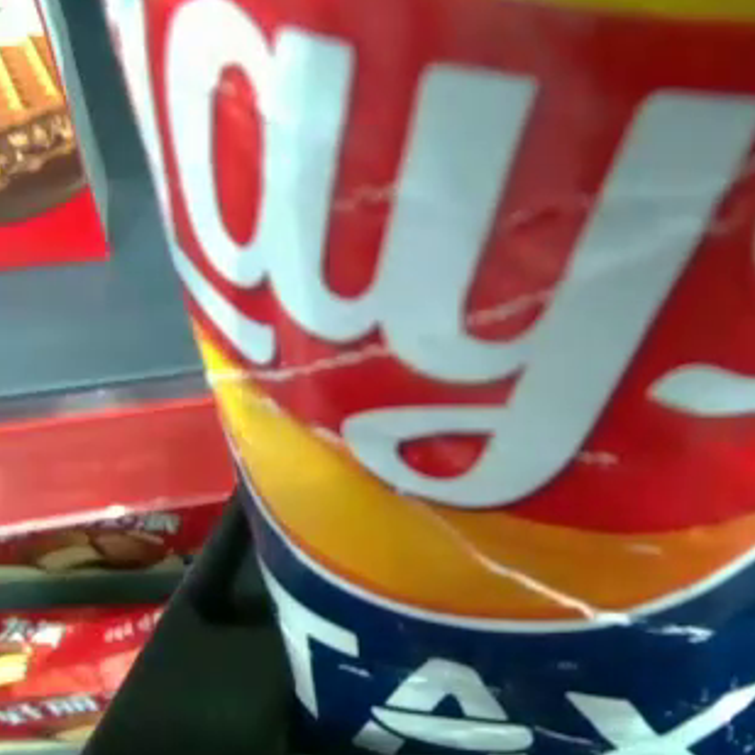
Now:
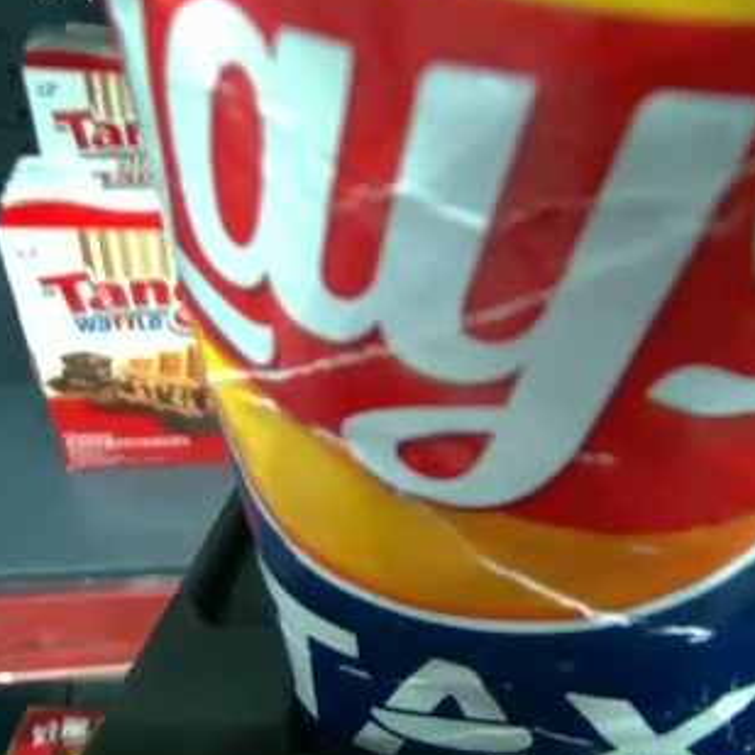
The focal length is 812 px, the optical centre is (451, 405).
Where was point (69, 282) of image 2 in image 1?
out of view
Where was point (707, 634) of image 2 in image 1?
on the gripper
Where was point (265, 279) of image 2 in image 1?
on the gripper
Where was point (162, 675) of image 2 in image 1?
on the gripper
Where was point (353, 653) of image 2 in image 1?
on the gripper
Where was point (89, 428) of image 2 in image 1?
out of view
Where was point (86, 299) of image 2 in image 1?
out of view
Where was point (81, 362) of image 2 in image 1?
out of view
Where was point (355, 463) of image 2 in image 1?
on the gripper
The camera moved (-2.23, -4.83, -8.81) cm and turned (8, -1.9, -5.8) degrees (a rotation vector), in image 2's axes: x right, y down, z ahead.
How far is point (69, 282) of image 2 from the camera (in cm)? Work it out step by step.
Same point in image 1: out of view, so can't triangulate
Depth by eye: about 29.1 cm
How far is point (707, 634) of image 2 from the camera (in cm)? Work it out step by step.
Same point in image 1: it moves with the camera, so can't triangulate
Depth by eye: about 5.9 cm
